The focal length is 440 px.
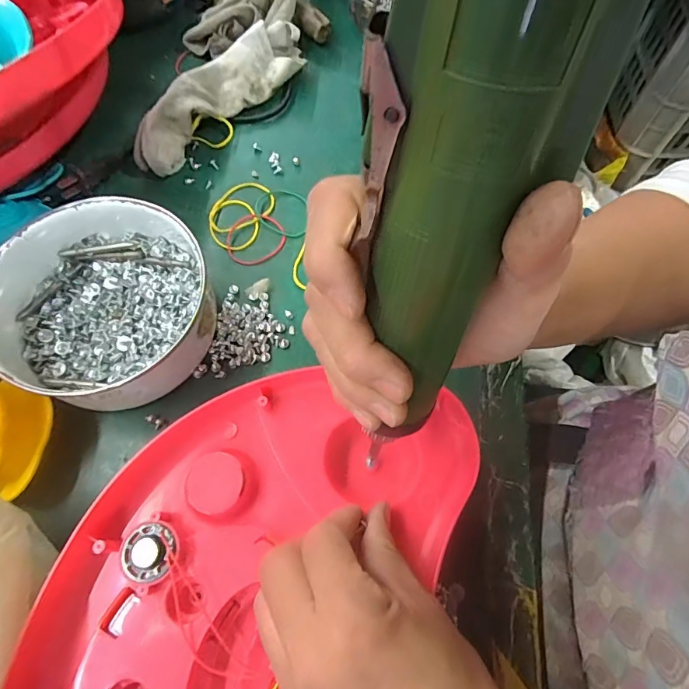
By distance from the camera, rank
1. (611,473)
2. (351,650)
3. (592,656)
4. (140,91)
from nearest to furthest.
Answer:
(351,650)
(592,656)
(611,473)
(140,91)

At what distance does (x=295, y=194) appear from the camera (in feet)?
1.267

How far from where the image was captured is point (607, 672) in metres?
0.214

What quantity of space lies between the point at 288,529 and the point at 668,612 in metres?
0.171

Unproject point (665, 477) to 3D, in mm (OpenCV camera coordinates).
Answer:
(135, 56, 187)

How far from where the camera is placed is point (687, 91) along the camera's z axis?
2.003 ft

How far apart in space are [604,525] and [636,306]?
0.121m

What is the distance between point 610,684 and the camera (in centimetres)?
21.2

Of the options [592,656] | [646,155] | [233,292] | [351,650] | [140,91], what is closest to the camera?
[351,650]

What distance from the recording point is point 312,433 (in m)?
0.271

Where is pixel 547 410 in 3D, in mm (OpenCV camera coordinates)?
(170, 55, 372)

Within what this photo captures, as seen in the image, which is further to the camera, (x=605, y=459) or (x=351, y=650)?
(x=605, y=459)

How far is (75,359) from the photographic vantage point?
310mm

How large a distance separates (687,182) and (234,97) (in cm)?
36.2

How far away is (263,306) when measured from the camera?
0.339 m

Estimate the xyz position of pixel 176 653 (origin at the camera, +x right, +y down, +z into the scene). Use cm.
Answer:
(-8.9, 16.3, 23.5)

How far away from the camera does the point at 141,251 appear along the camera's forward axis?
0.325 metres

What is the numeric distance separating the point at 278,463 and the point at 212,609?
80mm

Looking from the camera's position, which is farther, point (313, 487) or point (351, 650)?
point (313, 487)

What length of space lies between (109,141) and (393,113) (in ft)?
1.276

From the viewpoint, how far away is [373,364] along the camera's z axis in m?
0.160

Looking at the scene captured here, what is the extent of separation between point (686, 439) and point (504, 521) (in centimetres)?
13.1

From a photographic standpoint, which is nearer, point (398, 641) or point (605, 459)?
point (398, 641)
